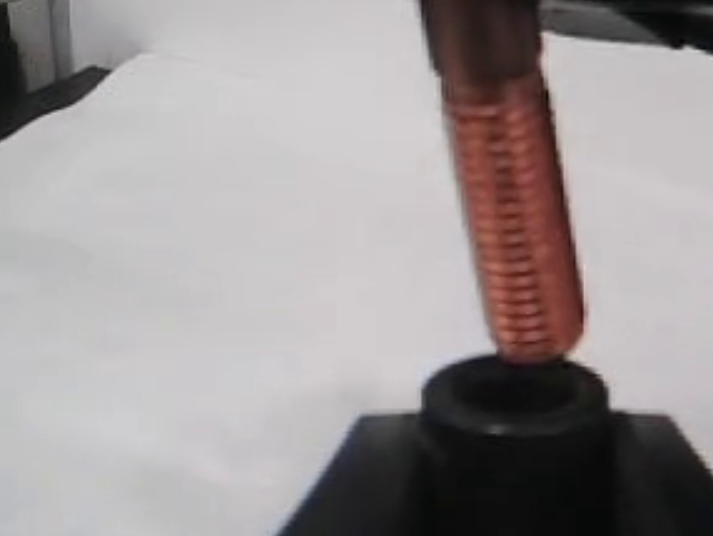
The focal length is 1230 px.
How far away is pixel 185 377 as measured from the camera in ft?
1.981

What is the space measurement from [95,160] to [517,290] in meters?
0.705

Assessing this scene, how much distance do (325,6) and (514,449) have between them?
29.34 inches

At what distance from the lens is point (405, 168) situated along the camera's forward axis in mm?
796

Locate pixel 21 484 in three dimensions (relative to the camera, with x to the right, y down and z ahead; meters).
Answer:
(-0.137, 0.089, 0.542)

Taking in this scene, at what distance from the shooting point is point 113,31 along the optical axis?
91.4 centimetres

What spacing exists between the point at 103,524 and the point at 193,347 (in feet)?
0.399

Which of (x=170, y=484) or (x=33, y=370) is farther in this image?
(x=33, y=370)

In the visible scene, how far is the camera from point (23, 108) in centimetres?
85.8

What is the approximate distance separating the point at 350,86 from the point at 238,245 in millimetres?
187

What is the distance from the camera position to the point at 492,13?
97 mm

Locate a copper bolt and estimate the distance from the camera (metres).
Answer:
(507, 208), 0.104 metres

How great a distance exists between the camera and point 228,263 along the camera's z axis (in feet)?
2.272

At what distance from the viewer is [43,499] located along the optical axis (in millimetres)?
534

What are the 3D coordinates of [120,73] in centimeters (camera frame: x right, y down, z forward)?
(-16.6, -13.9, 89.2)

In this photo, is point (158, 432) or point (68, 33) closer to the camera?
point (158, 432)

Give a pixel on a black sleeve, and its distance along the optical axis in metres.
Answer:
(512, 482), 0.102 metres

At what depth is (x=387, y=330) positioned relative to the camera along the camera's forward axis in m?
0.642

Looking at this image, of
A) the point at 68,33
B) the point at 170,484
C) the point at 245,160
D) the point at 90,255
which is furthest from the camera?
the point at 68,33
